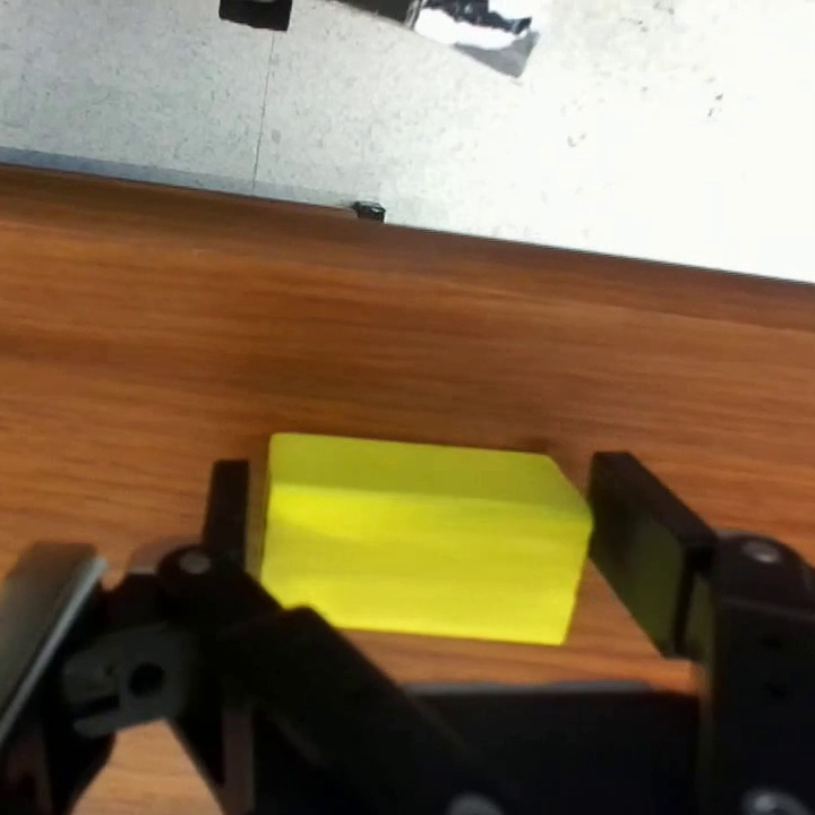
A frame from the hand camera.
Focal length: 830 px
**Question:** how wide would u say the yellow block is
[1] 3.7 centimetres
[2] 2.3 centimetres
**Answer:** [1] 3.7 centimetres

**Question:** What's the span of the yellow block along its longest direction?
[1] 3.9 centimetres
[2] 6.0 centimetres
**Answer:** [2] 6.0 centimetres

